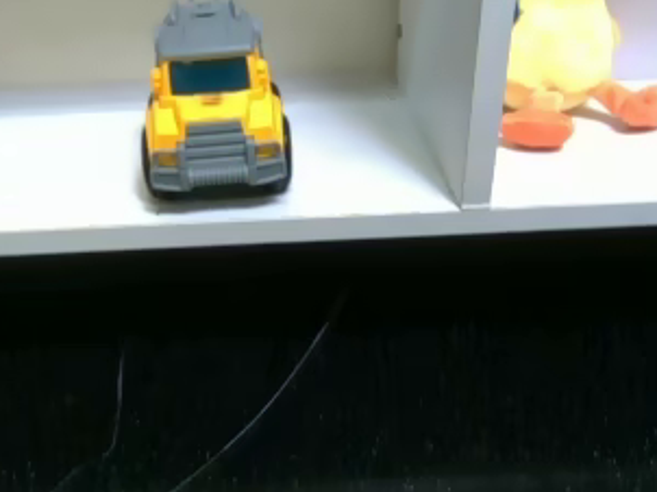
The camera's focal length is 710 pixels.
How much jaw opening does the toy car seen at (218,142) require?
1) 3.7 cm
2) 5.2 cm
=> 2
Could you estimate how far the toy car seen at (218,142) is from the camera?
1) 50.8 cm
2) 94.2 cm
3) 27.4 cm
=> 3
